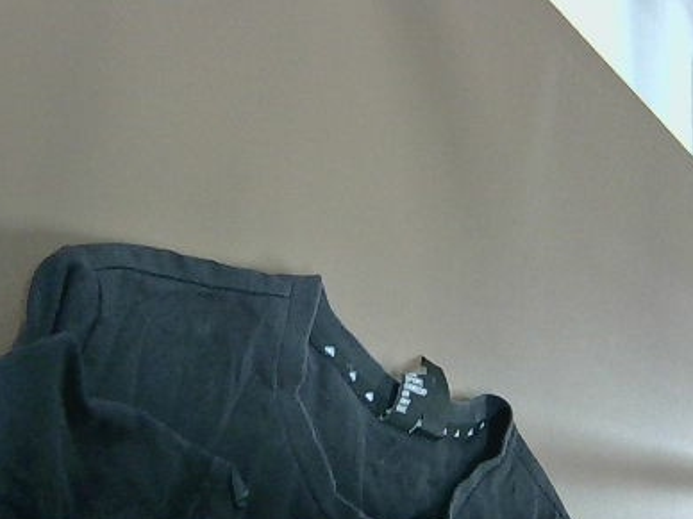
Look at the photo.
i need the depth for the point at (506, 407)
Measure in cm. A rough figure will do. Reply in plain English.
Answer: The point at (506, 407) lies at roughly 49 centimetres from the camera.
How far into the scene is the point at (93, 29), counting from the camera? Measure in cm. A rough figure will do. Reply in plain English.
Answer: From the viewpoint of this photo, the point at (93, 29) is 35 centimetres away.
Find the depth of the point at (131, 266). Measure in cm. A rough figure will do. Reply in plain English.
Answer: The point at (131, 266) is at a depth of 32 centimetres.
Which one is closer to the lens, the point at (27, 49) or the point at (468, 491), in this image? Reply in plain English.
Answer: Of the point at (468, 491) and the point at (27, 49), the one nearer the lens is the point at (27, 49).
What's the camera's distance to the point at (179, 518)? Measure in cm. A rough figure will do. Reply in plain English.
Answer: From where the picture was taken, the point at (179, 518) is about 31 centimetres away.
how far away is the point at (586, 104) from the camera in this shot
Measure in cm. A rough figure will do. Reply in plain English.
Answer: Measured from the camera, the point at (586, 104) is 76 centimetres away.
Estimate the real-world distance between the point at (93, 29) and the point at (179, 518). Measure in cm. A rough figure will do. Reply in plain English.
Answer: Between the point at (93, 29) and the point at (179, 518), the distance is 20 centimetres.
